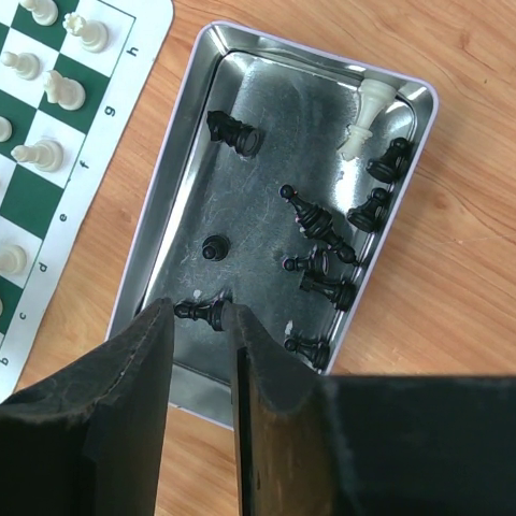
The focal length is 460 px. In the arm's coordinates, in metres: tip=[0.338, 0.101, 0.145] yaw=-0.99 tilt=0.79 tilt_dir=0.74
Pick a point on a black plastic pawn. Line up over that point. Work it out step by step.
Black plastic pawn: pixel (366, 215)
Where the gripper would land: (246, 263)
Error right in the picture: about 0.066 m
Error up in the picture: about 0.028 m
Picture right, in the arm's axes = (cos(yaw), sin(yaw)) = (cos(-0.99), sin(-0.99)) = (0.549, -0.836)
Picture up, in the arm's axes = (-sin(yaw), cos(yaw)) = (0.836, 0.549)
Move = error right * picture right + error up * picture up = 0.066 * (0.549, -0.836) + 0.028 * (0.836, 0.549) = (0.060, -0.040) m
Target = tip + move = (0.338, 0.101) + (0.060, -0.040) = (0.398, 0.061) m
Distance to move = sqrt(0.060^2 + (-0.040)^2) = 0.072 m
Lined up to begin with (within 0.02 m)? 0.072 >= 0.02, so no
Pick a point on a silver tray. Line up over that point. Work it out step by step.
Silver tray: pixel (281, 85)
Where the gripper would land: (246, 263)
Error right in the picture: about 0.021 m
Error up in the picture: about 0.100 m
Picture right, in the arm's axes = (cos(yaw), sin(yaw)) = (cos(-0.99), sin(-0.99)) = (0.549, -0.836)
Picture up, in the arm's axes = (-sin(yaw), cos(yaw)) = (0.836, 0.549)
Move = error right * picture right + error up * picture up = 0.021 * (0.549, -0.836) + 0.100 * (0.836, 0.549) = (0.095, 0.037) m
Target = tip + move = (0.338, 0.101) + (0.095, 0.037) = (0.433, 0.138) m
Distance to move = sqrt(0.095^2 + 0.037^2) = 0.102 m
Lined up to begin with (within 0.02 m)? 0.102 >= 0.02, so no
